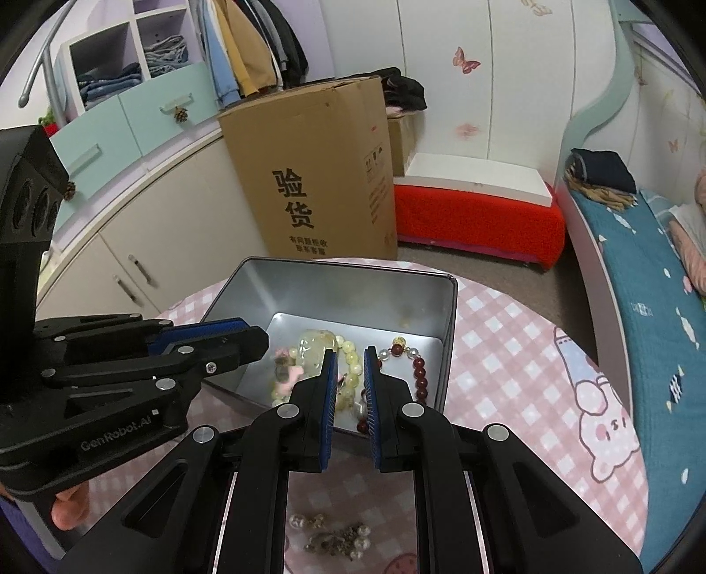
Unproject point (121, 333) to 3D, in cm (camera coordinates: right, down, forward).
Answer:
(-11.3, 2.0, 10.0)

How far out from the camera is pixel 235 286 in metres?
0.179

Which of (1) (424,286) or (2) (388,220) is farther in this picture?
(2) (388,220)

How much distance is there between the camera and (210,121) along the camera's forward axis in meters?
0.755

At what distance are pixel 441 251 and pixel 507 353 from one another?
117.4 centimetres

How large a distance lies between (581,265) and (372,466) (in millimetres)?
1053

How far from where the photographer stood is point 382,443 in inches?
2.70

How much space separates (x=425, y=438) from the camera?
0.065 metres

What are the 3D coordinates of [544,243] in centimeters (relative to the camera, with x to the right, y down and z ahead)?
(84.8, -21.8, 94.1)

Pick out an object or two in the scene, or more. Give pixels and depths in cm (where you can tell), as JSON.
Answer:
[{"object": "silver metal tin", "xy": [340, 292], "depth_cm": 18.3}, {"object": "jade pendant", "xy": [316, 349], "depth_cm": 19.0}, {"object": "dark red bead bracelet", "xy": [417, 371]}]

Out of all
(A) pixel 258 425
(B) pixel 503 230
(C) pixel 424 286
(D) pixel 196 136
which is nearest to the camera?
(A) pixel 258 425

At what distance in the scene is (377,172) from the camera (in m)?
0.790

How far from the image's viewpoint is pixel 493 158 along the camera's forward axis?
109.0 centimetres

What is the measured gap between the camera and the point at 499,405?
151 millimetres

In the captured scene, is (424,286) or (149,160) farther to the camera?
(149,160)

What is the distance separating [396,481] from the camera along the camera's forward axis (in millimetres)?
134

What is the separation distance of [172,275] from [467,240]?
1146mm

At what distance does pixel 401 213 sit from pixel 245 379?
1.074 meters
